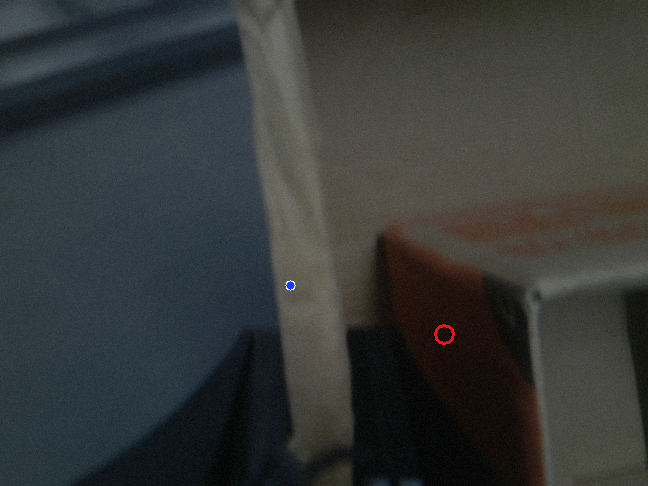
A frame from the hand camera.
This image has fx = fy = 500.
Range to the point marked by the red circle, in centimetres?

14.1 cm.

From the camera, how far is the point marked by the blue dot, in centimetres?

7.6 cm.

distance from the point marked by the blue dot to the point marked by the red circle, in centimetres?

8.0 cm.

